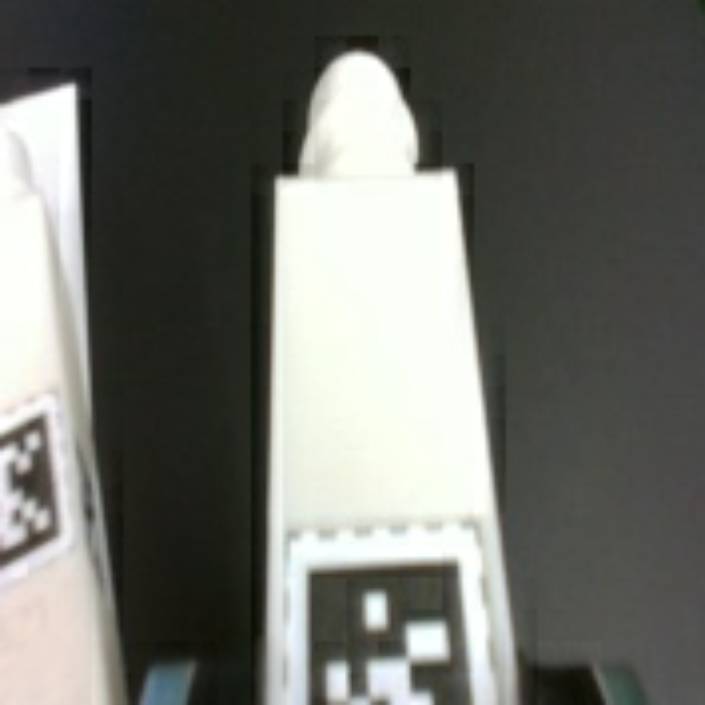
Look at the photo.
depth of point (89, 503)
(Unit: metres)
Answer:
about 0.152 meters
What distance separates point (456, 57) from point (679, 368)? (Unit: metres)
Answer:
about 0.103 meters
What depth would a depth sensor at the camera report for point (687, 424)? (Unit: metres)
Answer:
about 0.197 meters
Depth to point (456, 57), please. (Unit: metres)
Answer:
about 0.247 meters
Going by depth from the camera, is point (149, 161) the nearer one relative to point (619, 41)?
Answer:
yes
